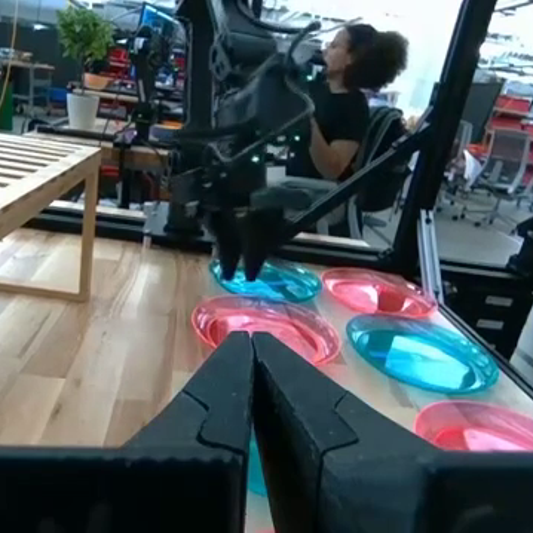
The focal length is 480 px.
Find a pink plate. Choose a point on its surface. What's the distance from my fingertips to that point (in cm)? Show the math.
Where the fingertips would meet: at (255, 353), depth ≈ 11.0 cm
Pink plate: at (226, 315), depth ≈ 55.7 cm
Forward = object depth − fingertip depth = 55.7 − 11.0 = 44.7 cm
Right of the fingertips ≈ 0.8 cm
Down from the fingertips ≈ 3.4 cm
Distance = √(forward² + right² + down²) = √(44.7² + 0.8² + 3.4²) = 44.8 cm
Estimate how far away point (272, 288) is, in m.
0.648
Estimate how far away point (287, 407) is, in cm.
7.1
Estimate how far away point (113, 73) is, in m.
2.107
